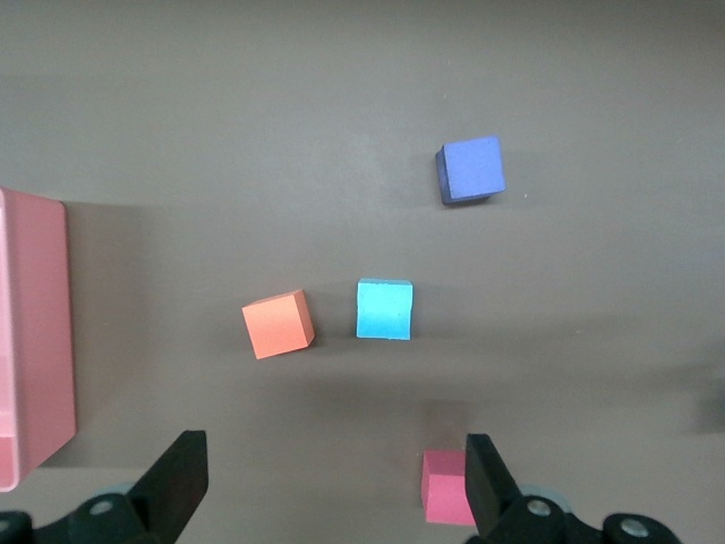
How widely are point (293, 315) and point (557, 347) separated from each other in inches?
12.75

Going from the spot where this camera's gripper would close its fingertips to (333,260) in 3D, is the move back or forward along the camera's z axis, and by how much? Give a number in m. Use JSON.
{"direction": "forward", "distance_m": 0.370}

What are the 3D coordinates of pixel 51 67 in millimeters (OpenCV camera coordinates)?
(-375, -250, 519)

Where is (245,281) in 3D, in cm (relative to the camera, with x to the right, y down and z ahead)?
(-14.8, 0.6, 53.9)

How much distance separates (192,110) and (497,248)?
40.2cm

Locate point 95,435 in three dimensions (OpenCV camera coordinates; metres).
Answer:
(-0.349, 0.205, 0.562)

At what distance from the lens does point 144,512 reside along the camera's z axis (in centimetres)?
11.2

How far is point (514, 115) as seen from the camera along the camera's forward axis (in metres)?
0.514

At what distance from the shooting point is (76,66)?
0.518 meters

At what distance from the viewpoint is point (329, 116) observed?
1.701 feet

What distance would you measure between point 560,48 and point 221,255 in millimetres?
470

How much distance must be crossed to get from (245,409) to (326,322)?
0.154 metres

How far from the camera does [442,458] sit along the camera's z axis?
0.536m

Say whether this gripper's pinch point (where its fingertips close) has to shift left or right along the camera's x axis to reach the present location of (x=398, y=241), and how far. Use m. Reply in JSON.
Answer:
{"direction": "right", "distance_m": 0.049}

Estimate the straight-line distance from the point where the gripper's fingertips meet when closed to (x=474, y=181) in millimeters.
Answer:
364

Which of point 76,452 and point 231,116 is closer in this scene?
point 231,116

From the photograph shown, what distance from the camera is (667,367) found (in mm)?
539

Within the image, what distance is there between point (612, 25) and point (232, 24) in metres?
0.441

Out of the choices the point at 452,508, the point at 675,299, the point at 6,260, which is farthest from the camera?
the point at 675,299

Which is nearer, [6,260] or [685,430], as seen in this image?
[6,260]

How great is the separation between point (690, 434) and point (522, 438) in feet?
0.688

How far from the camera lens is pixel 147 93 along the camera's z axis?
1.705ft

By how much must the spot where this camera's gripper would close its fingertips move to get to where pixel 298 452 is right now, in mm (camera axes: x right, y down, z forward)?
(-76, 162, 394)

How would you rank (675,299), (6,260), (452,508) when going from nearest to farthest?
(6,260) → (452,508) → (675,299)

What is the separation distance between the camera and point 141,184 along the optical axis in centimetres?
53.0

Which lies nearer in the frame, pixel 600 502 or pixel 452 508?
pixel 452 508

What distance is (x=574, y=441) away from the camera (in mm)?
550
